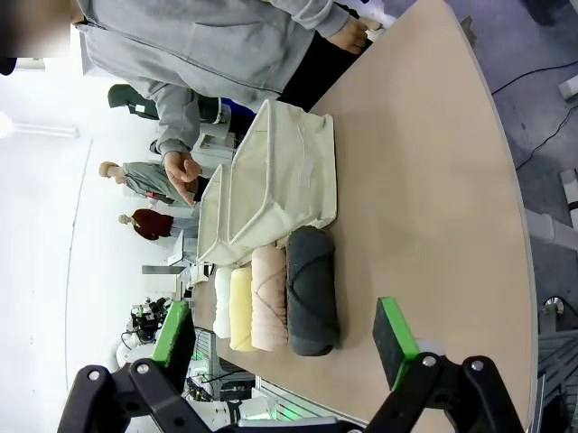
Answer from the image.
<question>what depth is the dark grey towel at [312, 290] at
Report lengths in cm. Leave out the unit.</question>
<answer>49.7</answer>
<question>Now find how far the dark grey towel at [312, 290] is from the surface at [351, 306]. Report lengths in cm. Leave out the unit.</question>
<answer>6.5</answer>
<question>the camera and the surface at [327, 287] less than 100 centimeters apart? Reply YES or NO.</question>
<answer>YES</answer>
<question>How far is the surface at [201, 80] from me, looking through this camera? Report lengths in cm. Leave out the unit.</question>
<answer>71.9</answer>
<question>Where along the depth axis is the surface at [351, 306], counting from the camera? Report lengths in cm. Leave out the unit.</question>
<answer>48.7</answer>
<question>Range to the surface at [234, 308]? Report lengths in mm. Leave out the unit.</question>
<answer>795</answer>
